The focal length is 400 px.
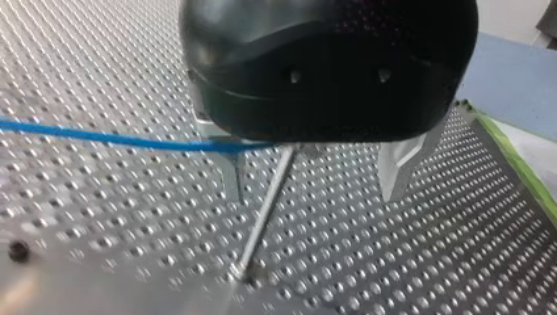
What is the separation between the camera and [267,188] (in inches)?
14.07

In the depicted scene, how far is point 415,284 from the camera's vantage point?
326 mm

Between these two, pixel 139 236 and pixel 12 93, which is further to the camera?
pixel 12 93

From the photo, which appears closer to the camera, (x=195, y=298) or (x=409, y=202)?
(x=195, y=298)

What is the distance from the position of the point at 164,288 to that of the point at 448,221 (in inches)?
11.88

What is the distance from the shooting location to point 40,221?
251 mm

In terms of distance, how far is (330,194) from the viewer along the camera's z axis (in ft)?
1.256

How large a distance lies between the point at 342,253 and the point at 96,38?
0.389m

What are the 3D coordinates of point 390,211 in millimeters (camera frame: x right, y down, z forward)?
(108, 45, 395)

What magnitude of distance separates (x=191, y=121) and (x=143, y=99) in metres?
0.054

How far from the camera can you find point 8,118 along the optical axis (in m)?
0.314

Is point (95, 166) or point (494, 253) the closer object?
point (95, 166)

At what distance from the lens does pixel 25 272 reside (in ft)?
0.725

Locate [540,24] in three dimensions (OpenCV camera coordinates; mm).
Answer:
(831, -456, 1283)

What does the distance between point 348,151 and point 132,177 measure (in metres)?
0.253

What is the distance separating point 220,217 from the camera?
30.7 cm

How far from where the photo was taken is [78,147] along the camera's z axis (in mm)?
316
